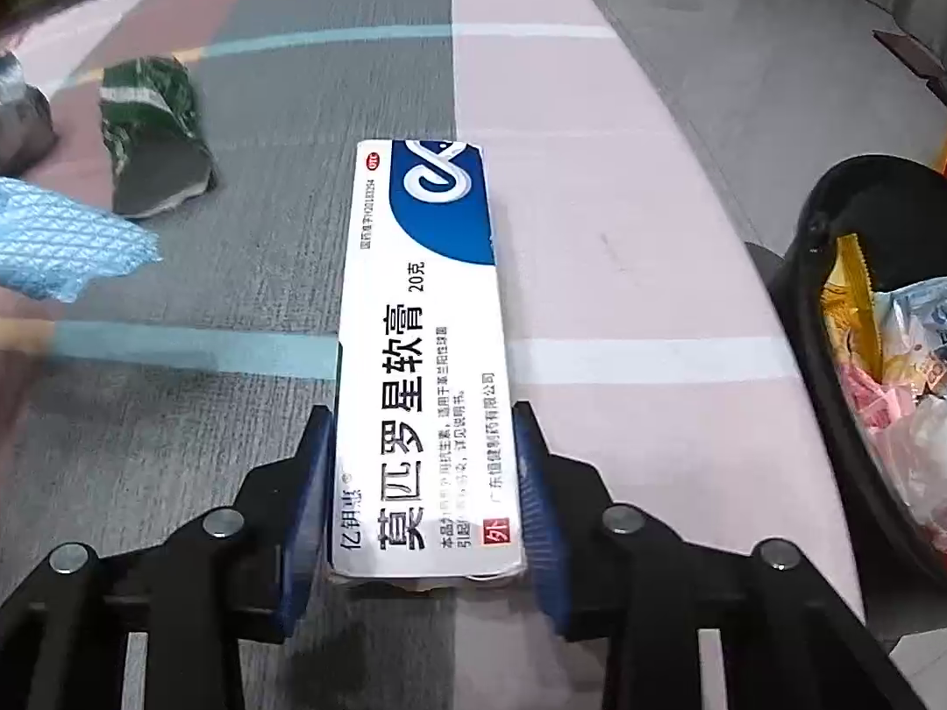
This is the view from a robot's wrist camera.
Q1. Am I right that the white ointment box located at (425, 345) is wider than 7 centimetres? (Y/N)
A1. N

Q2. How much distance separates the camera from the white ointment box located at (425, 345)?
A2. approximately 13 centimetres

